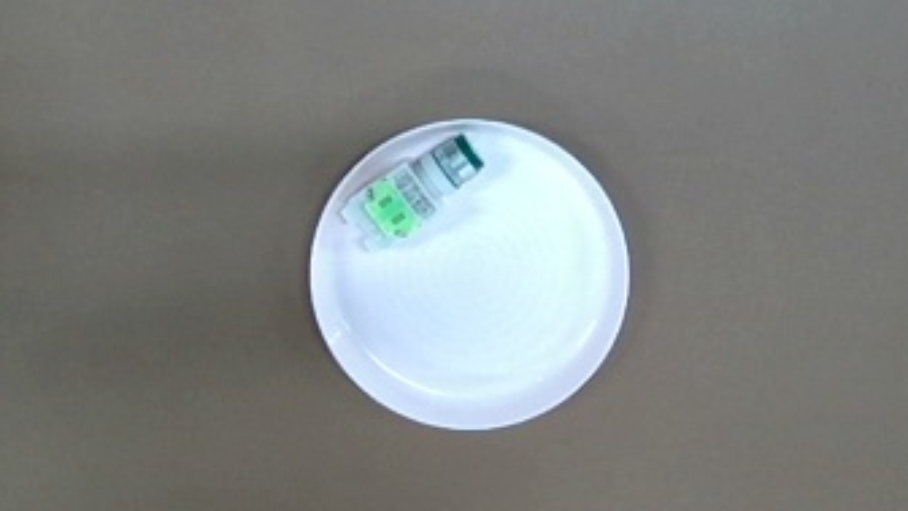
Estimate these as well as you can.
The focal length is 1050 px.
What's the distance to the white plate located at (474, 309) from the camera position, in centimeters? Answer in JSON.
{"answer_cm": 62.4}
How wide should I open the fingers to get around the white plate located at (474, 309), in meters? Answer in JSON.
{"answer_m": 0.185}
